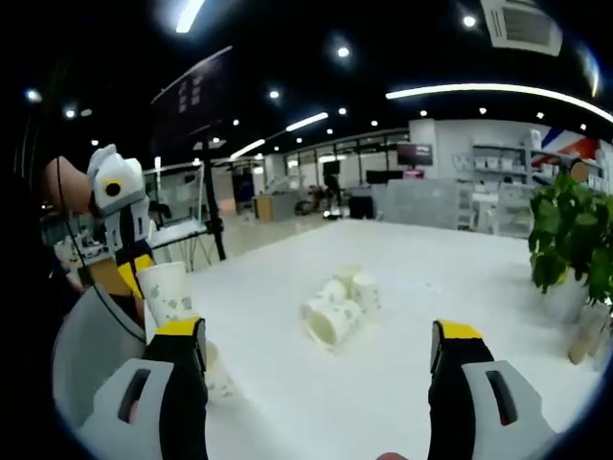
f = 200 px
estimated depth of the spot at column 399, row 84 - 2685 mm
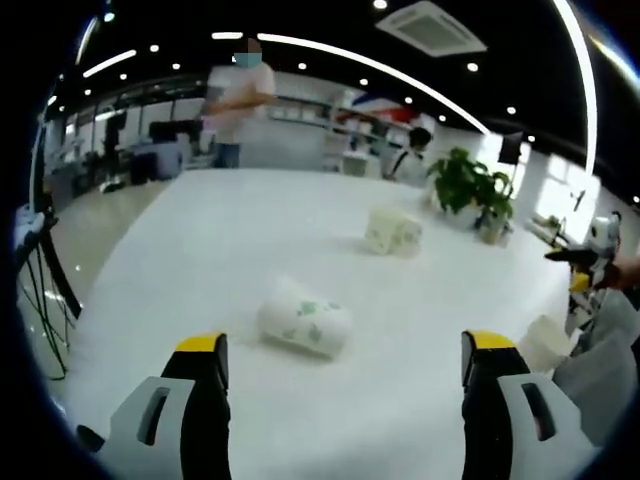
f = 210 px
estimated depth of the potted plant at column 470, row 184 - 632 mm
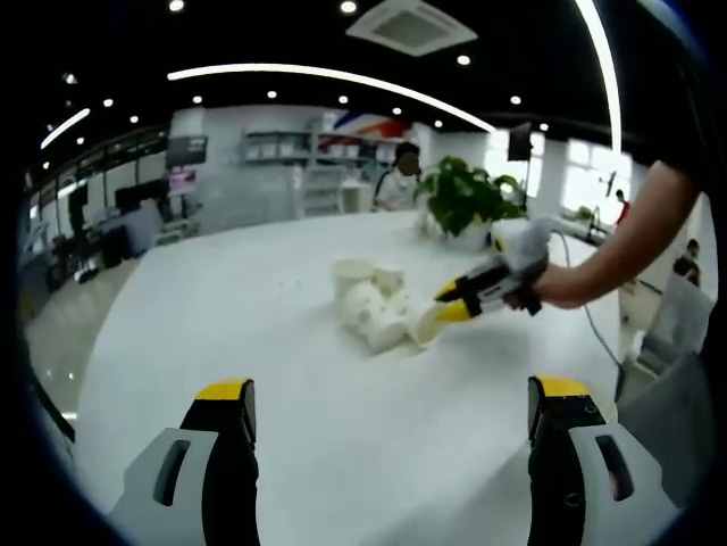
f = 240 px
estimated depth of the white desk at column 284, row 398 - 236 mm
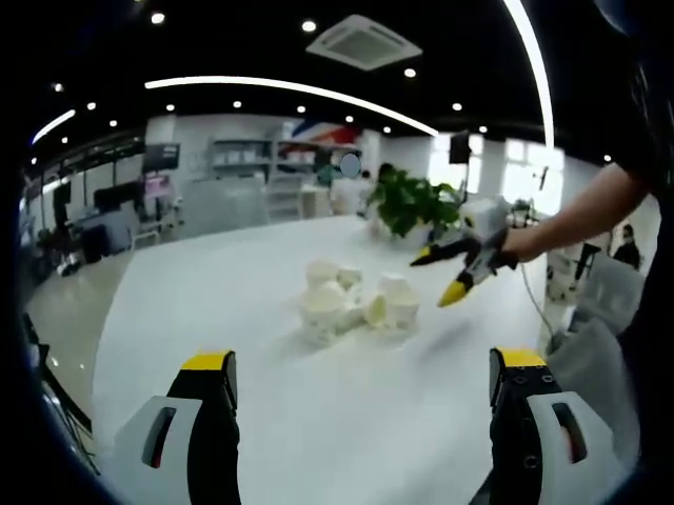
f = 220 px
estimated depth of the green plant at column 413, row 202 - 752 mm
